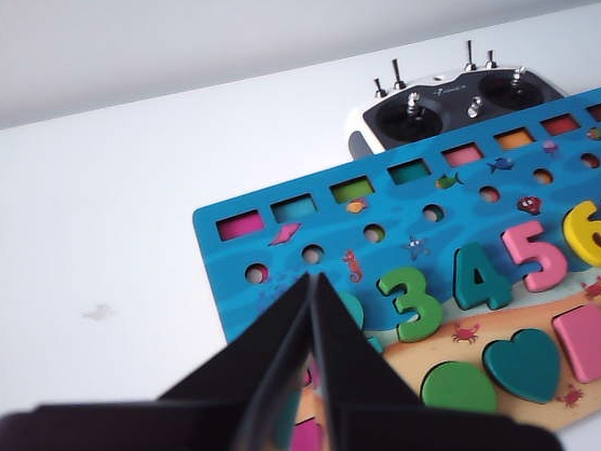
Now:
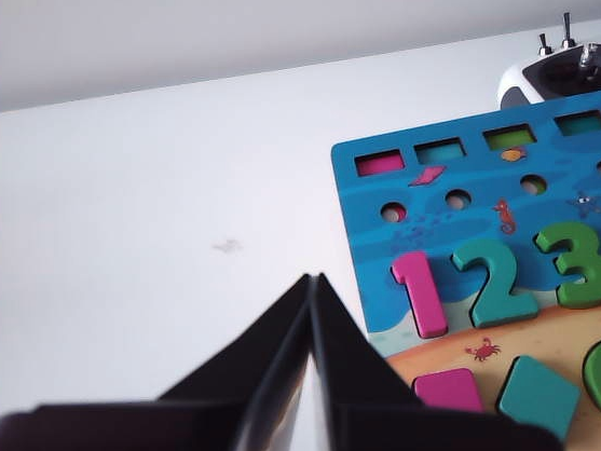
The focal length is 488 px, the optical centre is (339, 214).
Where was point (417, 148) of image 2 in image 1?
[273, 207]
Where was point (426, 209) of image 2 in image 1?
[286, 267]
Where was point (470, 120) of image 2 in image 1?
[318, 175]
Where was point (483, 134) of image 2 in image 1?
[330, 188]
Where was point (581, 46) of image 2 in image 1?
[409, 89]
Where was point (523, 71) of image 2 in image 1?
[363, 116]
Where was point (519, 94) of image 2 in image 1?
[361, 138]
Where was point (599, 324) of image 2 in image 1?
[431, 352]
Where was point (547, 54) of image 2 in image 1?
[382, 97]
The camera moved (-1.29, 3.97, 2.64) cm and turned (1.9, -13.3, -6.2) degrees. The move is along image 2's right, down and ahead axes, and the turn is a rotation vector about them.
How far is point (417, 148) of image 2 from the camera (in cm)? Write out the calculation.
Same point in image 1: (273, 207)
Lens distortion: small
Corrected for the turn = (273, 207) rotated by (-1.9, 13.3, 6.2) degrees = (387, 222)
Shift in y = 222 - 148 = 74 px
Pixels from centre = 222 - 214 = 8 px
Depth = (focal length × move down - pixels from centre × move ahead) / shift = (488 × 3.97 - 8 × 2.64) / 74 = (1937.36 - 21.12) / 74 = 1916.24 / 74 = 25.9 cm
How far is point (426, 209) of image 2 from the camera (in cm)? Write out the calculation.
Same point in image 1: (286, 267)
Lens distortion: small
Corrected for the turn = (286, 267) rotated by (-1.9, 13.3, 6.2) degrees = (393, 284)
Shift in y = 284 - 209 = 75 px
Pixels from centre = 284 - 214 = 70 px
Depth = (focal length × move down - pixels from centre × move ahead) / shift = (488 × 3.97 - 70 × 2.64) / 75 = (1937.36 - 184.8) / 75 = 1752.56 / 75 = 23.4 cm
